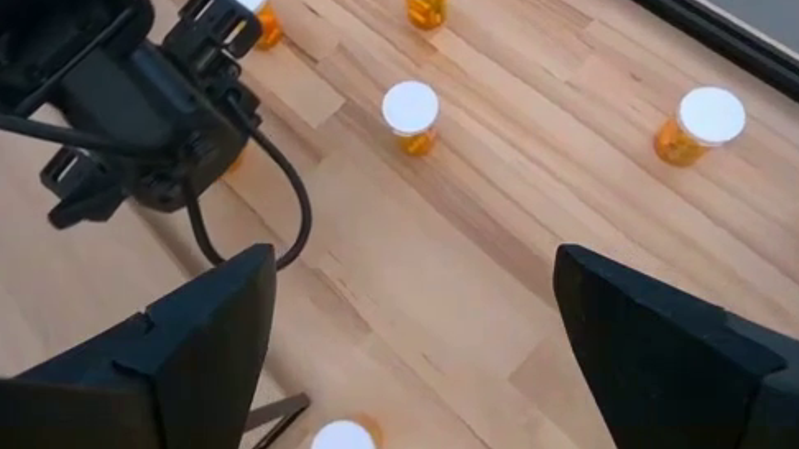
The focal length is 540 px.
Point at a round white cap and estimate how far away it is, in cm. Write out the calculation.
Position in the image: (712, 117)
Opposite edges: (688, 95), (736, 134)
Apparent span = √((736 - 688)² + (134 - 95)²) = 62 px
Actual span ≈ 4.4 cm
Distance = focal length × actual span / apparent span = 540 × 4.4 / 62 = 38.3 cm
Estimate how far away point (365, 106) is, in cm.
51.0
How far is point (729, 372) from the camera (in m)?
0.06
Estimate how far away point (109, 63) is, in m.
0.24
